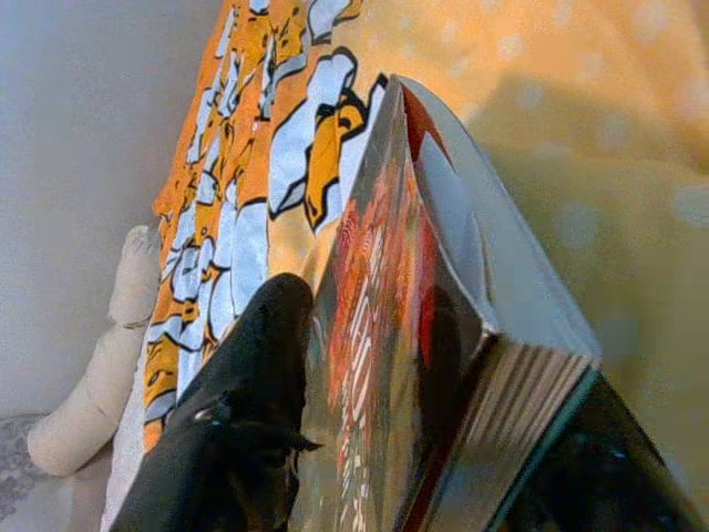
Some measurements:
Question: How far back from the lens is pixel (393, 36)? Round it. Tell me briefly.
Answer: Approximately 9 in.

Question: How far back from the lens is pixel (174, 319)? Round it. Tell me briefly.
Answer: Approximately 27 in.

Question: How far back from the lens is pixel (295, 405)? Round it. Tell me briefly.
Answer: Approximately 3 in.

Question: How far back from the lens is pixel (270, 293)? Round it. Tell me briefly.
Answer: Approximately 4 in.

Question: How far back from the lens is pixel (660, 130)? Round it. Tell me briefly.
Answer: Approximately 4 in.

